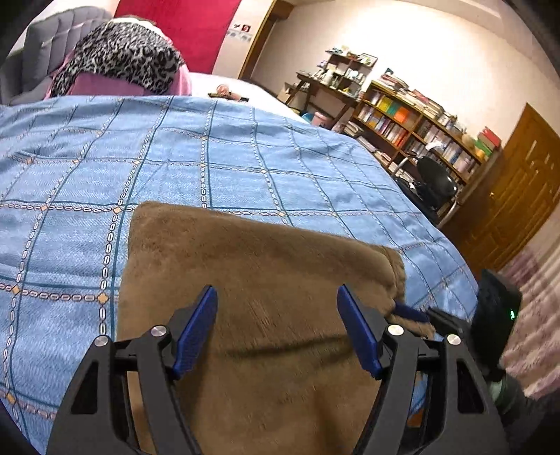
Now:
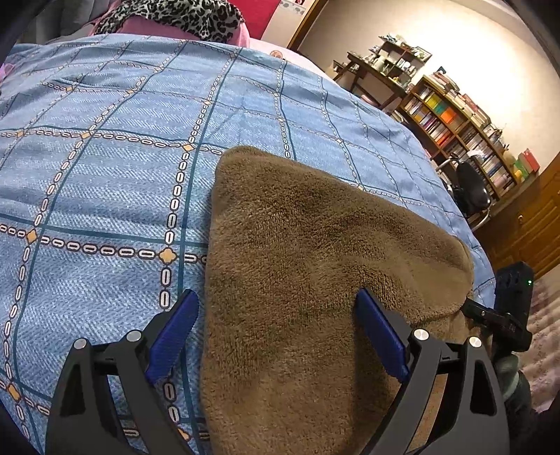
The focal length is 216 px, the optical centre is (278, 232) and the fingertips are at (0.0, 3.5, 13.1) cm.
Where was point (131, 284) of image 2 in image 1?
[81, 319]
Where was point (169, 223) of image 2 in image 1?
[103, 274]
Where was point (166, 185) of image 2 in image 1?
[100, 244]
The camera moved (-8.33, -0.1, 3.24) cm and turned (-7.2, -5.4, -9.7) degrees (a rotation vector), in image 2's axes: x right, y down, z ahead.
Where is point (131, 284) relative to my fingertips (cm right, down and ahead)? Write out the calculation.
Same point in image 1: (81, 319)
Lens distortion: too large to triangulate
Estimated depth ≈ 11.6 cm
Right of the camera ≈ -9.7 cm
Down from the camera ≈ 3.5 cm
Offset = (right, down, depth) - fingertips = (-9.7, 3.5, 11.6) - (0.0, 3.5, 13.1) = (-9.7, 0.0, -1.5) cm
Would closing now pinch that exact spot? no
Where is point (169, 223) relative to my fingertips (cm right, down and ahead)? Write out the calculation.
Same point in image 1: (103, 274)
Lens distortion: too large to triangulate
Estimated depth ≈ 15.1 cm
Right of the camera ≈ -8.4 cm
Down from the camera ≈ -0.7 cm
Offset = (right, down, depth) - fingertips = (-8.4, -0.7, 15.1) - (0.0, 3.5, 13.1) = (-8.4, -4.2, 2.0) cm
Would closing now pinch that exact spot? no
